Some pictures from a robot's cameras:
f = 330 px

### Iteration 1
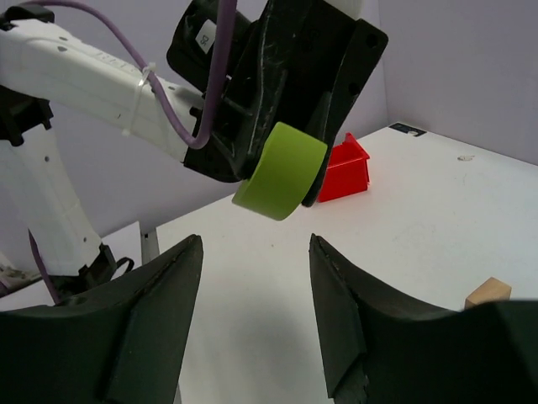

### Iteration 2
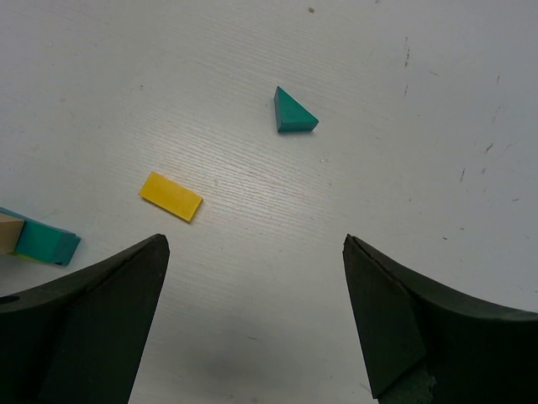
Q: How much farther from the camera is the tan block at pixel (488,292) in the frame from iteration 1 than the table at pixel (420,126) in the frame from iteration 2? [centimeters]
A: 5 cm
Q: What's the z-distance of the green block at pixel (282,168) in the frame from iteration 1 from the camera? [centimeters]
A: 14 cm
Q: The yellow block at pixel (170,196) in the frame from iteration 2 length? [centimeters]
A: 5 cm
